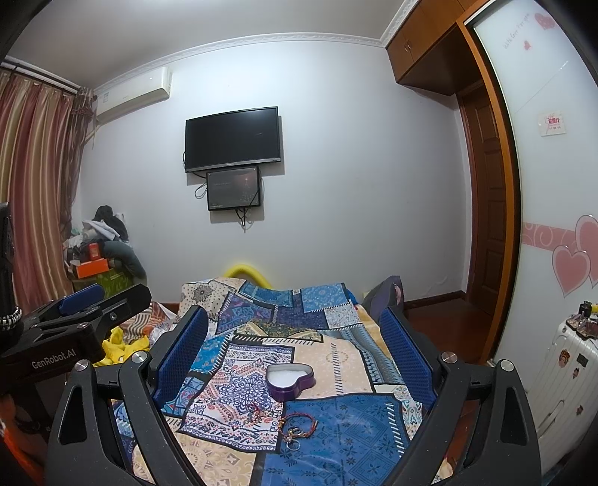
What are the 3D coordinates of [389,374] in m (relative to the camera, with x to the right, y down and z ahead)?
(0.213, 0.276, 0.415)

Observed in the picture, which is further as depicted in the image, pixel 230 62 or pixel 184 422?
pixel 230 62

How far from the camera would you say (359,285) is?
5.833 feet

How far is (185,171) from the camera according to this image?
1.543m

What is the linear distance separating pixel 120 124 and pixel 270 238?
184.3 centimetres

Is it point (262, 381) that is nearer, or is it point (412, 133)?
point (262, 381)

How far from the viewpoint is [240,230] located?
1.691 m

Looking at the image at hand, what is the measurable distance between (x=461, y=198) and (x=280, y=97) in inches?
71.36

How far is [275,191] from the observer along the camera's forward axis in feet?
5.412

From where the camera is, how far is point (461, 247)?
1755mm

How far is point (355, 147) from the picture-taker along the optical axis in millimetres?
1603

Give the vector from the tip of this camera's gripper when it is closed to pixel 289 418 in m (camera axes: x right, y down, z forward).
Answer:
(-0.004, 0.257, 0.189)

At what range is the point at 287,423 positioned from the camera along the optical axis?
1.003 ft

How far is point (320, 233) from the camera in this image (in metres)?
1.702

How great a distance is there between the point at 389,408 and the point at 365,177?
1.618 meters

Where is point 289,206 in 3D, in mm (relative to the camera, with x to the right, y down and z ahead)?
(-12, -295, 1669)

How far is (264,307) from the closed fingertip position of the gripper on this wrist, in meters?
0.876

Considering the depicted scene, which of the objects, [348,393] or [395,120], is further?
[395,120]

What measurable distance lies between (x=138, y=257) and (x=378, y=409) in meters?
2.052

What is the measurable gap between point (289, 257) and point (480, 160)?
1860 millimetres

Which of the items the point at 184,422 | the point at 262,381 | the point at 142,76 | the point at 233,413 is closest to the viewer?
the point at 184,422

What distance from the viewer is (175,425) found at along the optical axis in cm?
26.1

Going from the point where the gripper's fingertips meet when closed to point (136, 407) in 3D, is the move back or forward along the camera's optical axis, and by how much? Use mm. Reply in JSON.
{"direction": "back", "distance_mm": 78}

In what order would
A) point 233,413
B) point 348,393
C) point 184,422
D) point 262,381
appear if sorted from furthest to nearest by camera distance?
point 262,381 > point 348,393 > point 233,413 > point 184,422

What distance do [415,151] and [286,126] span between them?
3.528 feet

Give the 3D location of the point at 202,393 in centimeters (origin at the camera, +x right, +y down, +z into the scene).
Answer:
(-17.3, 28.3, 35.9)

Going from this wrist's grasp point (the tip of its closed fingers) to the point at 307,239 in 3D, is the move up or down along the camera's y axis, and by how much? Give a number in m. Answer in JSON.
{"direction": "up", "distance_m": 0.093}
